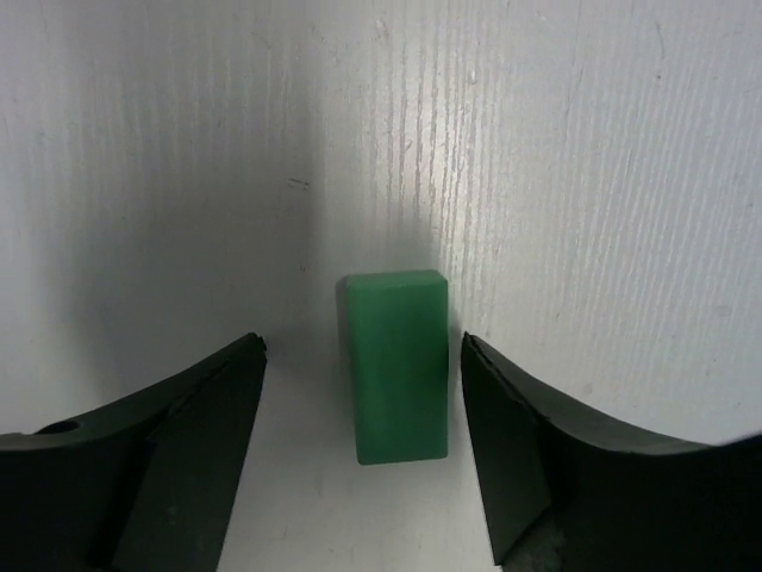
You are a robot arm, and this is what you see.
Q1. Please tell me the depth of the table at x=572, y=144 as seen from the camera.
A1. around 5.6 inches

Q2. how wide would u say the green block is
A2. around 1.2 inches

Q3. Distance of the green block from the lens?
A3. around 5.5 inches

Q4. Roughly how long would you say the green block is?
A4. around 2.4 inches

